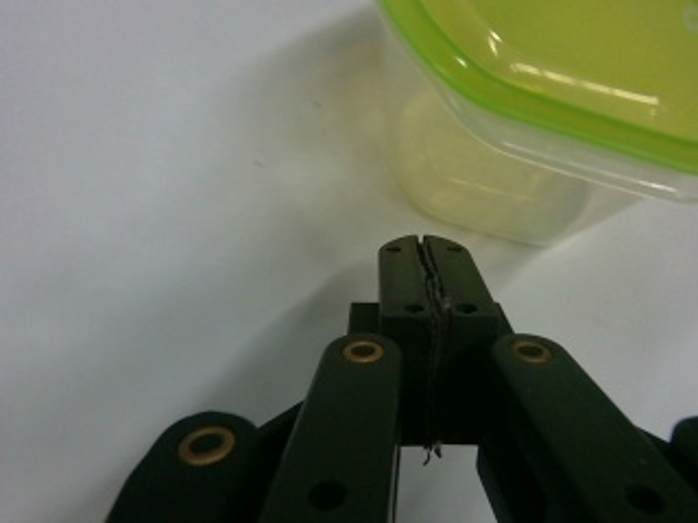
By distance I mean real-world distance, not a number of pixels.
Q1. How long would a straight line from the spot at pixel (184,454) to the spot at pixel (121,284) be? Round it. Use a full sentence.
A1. The vector from the spot at pixel (184,454) to the spot at pixel (121,284) has a length of 8 centimetres.

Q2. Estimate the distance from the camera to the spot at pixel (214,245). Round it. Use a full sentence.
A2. The z-distance from the camera to the spot at pixel (214,245) is 13 centimetres.

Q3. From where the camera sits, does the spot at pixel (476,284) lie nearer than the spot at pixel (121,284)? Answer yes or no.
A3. yes

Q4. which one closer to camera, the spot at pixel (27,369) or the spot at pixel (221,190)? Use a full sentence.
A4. Weighing the spot at pixel (27,369) against the spot at pixel (221,190) for camera distance, the nearer is the spot at pixel (27,369).

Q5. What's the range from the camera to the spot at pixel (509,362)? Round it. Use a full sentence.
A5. Along the camera's viewing axis, the spot at pixel (509,362) is 7 centimetres out.

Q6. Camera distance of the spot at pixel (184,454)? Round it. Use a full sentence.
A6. Looking through the camera, the spot at pixel (184,454) is about 6 centimetres away.

